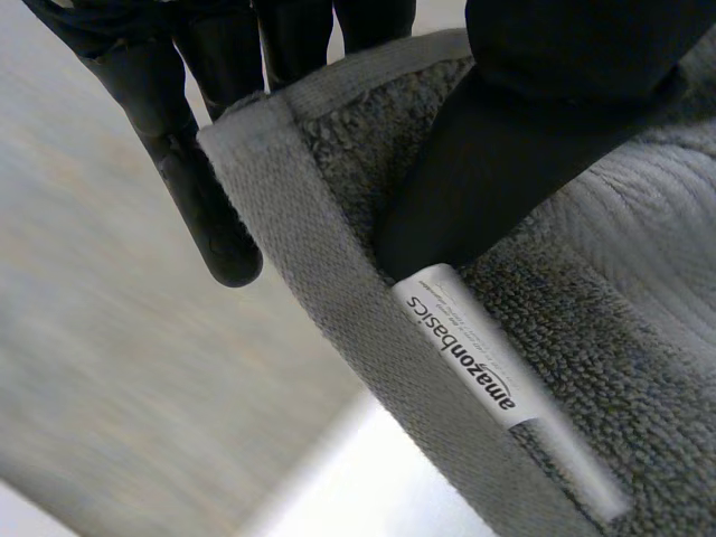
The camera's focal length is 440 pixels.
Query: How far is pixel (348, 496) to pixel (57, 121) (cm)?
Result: 50.9 centimetres
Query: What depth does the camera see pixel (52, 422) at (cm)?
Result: 46.7 centimetres
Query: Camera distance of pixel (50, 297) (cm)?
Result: 46.6 centimetres
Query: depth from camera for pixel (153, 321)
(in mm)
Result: 493 millimetres
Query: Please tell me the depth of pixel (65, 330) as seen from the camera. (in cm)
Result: 46.9 centimetres
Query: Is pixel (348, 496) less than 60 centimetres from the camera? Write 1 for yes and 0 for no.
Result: 1
